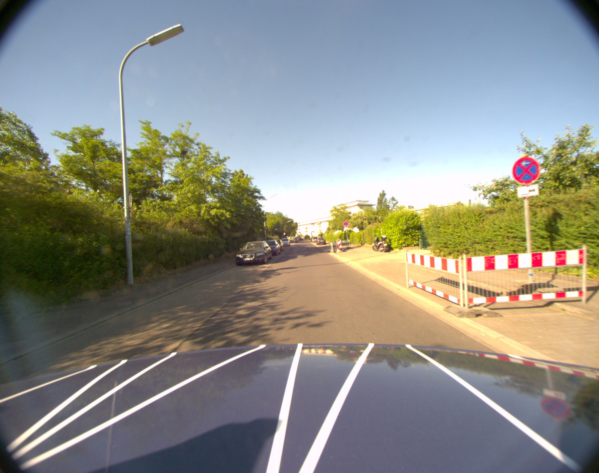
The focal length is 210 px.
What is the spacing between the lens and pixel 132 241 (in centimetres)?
789

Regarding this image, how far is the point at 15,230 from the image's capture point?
5.75 metres

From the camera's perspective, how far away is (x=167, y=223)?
10.9m

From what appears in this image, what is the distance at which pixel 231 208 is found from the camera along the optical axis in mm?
19038

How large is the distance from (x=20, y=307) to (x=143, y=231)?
565 cm

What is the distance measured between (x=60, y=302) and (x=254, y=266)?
846 centimetres

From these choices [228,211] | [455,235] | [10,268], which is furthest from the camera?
[228,211]

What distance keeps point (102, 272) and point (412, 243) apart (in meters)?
16.7

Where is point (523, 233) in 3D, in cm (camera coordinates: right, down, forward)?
(665, -16, 628)

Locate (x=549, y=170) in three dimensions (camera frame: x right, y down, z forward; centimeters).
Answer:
(813, -223, 686)

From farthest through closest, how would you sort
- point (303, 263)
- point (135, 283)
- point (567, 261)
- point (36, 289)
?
point (303, 263)
point (135, 283)
point (36, 289)
point (567, 261)

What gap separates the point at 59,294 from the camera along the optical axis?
5.40m

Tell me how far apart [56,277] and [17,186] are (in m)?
2.59

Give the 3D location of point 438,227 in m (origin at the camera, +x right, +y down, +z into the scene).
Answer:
(6.69, -0.55, 10.22)

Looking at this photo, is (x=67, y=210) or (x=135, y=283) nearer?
(x=67, y=210)

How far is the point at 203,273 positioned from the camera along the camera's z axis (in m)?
11.0

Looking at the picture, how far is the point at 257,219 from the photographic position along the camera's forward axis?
25420 mm

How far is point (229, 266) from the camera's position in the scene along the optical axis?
13717 millimetres

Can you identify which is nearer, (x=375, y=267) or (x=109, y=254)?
(x=109, y=254)

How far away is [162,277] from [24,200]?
187 inches

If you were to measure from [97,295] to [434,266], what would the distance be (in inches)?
372

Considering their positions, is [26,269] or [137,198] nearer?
[26,269]

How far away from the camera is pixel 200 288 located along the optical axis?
7.88 meters
